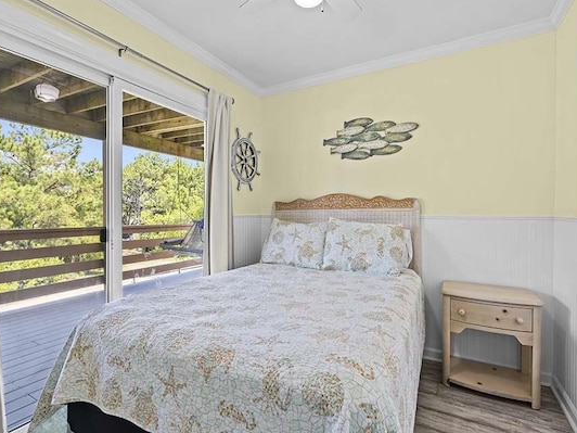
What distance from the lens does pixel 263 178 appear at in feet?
11.8

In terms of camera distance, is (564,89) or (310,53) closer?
(564,89)

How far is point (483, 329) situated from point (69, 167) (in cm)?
286

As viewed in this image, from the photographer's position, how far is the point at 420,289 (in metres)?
2.26

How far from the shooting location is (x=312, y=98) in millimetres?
3305

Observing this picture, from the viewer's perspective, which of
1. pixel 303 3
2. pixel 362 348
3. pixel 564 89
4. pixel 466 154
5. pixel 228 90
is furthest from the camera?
pixel 228 90

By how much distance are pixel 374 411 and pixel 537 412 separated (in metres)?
1.79

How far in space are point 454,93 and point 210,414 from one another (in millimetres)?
2823

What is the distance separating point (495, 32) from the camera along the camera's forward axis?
242cm

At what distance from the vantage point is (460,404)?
6.45 feet

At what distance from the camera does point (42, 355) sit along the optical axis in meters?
1.92

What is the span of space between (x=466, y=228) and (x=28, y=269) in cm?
300

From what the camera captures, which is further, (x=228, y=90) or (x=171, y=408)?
(x=228, y=90)

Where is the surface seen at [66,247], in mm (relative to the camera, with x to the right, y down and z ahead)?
(-1351, 195, 1965)

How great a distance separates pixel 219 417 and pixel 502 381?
2077 mm

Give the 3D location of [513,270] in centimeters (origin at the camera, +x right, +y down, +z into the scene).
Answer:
(172, 42, 235)

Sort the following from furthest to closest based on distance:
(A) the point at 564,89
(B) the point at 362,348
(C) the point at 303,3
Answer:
(A) the point at 564,89
(C) the point at 303,3
(B) the point at 362,348

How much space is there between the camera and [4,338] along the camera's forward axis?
1.72m

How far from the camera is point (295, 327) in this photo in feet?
4.19

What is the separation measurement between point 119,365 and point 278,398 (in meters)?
0.72

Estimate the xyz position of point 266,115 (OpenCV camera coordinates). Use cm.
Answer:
(-24, -114, 362)

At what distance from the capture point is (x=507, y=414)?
186cm

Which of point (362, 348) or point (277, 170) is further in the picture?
point (277, 170)
